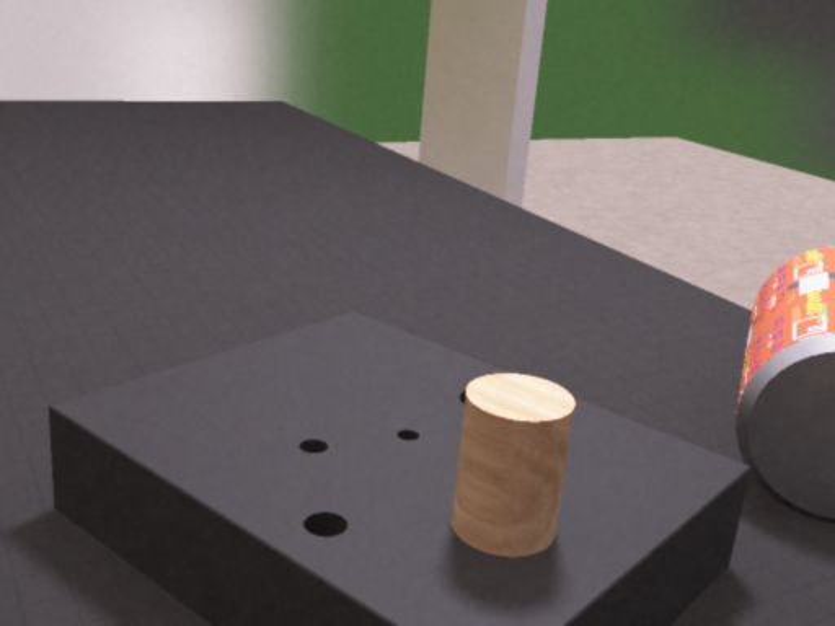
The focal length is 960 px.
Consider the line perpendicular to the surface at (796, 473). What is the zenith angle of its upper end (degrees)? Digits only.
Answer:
90
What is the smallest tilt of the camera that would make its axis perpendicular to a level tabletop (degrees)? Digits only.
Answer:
70
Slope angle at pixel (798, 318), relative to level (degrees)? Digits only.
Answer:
37
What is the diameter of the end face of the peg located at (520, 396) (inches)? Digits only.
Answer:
1
